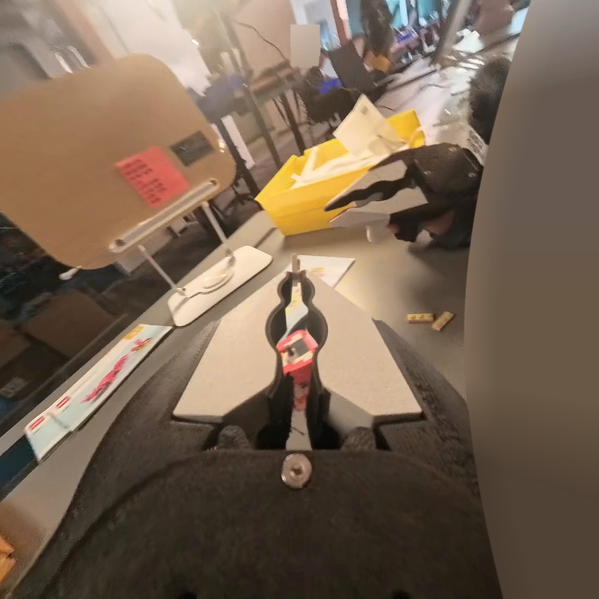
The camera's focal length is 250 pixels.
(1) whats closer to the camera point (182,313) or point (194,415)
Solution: point (194,415)
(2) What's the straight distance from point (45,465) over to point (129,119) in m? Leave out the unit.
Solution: 0.521
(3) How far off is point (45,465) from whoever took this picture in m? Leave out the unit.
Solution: 0.334
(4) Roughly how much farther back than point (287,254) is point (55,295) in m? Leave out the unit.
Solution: 2.578
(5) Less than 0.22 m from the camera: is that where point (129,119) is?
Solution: no
